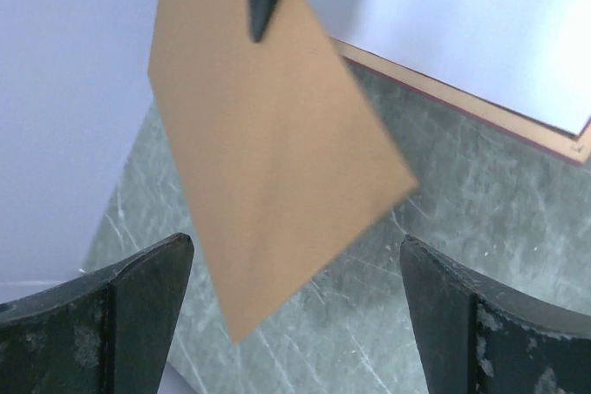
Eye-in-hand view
How far must the fingertips go to be at the brown backing board at (574, 148)?
Roughly 0.319 m.
what's the forward distance to the white sheet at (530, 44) from the fingertips along the gripper's axis
Roughly 0.288 m.
Is the white sheet sitting left or right of the fingertips?
Right.
